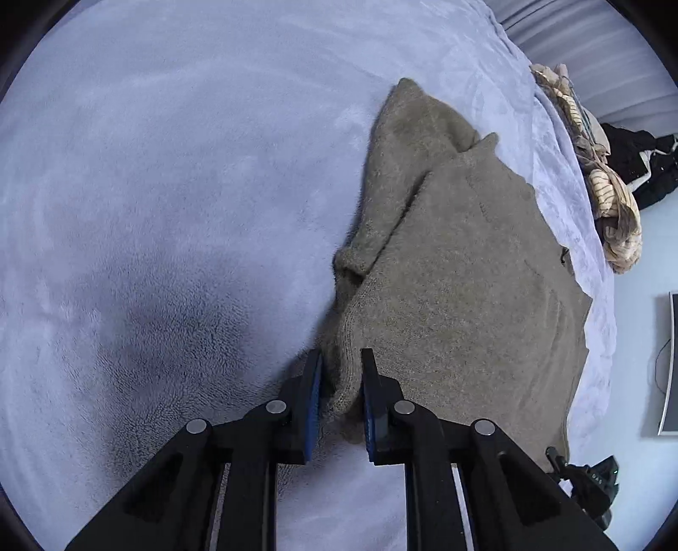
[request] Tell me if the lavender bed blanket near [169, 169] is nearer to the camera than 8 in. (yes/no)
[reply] yes
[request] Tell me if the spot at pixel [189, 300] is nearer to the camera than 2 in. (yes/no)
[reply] no
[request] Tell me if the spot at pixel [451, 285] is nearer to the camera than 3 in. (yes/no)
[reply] no
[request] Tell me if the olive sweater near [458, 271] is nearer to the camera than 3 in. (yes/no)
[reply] no
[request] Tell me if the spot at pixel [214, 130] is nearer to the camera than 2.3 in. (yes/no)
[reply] no
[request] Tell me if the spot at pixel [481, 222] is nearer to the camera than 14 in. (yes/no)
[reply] yes
